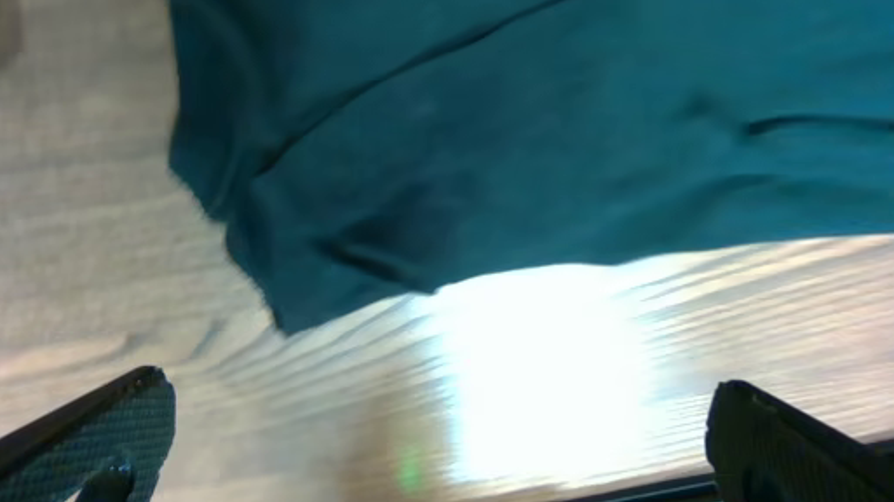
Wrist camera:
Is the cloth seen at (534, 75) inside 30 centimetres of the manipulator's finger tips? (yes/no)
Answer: yes
